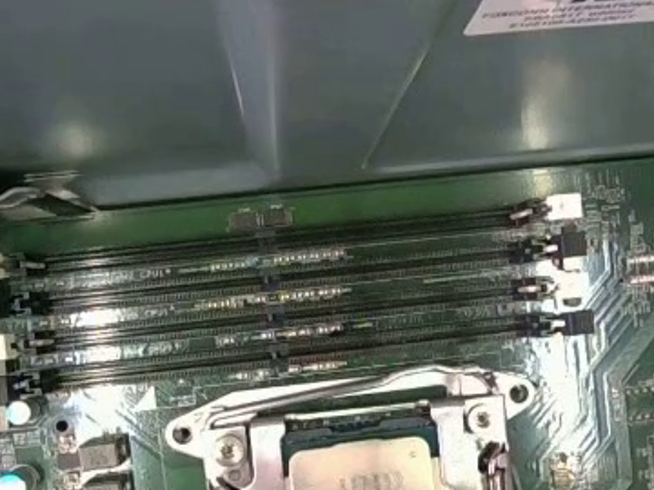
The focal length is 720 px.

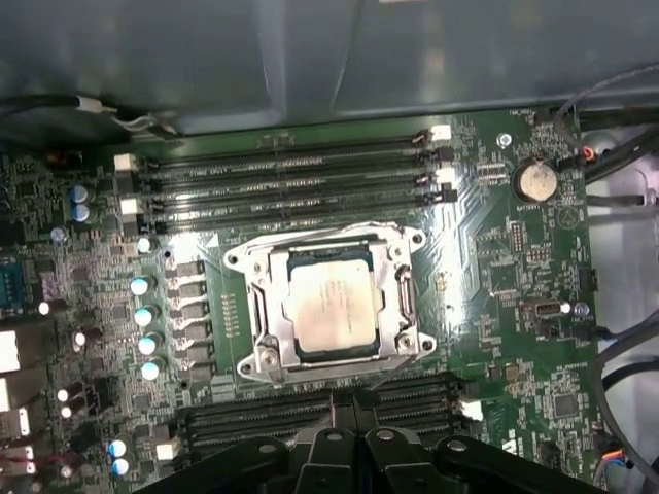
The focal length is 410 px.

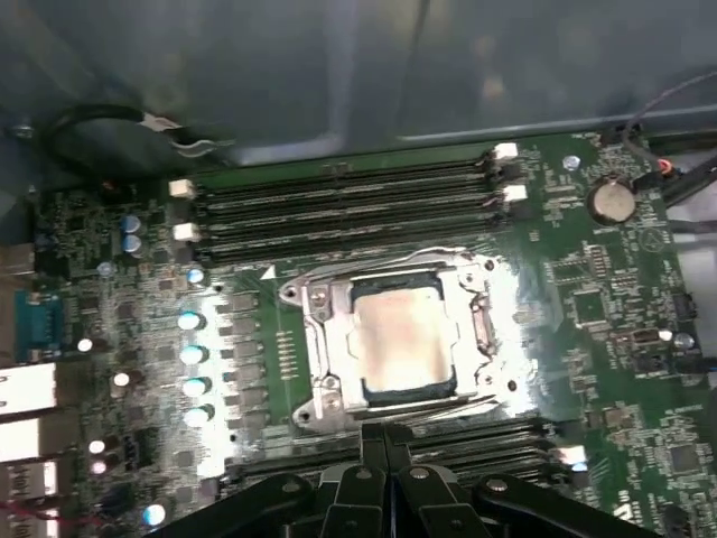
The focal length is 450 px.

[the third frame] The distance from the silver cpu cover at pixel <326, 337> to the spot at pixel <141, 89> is 119 millimetres.
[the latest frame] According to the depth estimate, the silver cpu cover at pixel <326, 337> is 197 millimetres from the camera.
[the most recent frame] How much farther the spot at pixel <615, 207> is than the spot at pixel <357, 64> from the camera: 61 millimetres.
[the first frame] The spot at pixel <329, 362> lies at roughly 196 millimetres from the camera.
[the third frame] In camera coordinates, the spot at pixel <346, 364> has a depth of 194 millimetres.
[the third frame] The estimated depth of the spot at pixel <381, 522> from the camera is 88 millimetres.
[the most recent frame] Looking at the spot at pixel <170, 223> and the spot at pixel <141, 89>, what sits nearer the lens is the spot at pixel <141, 89>.
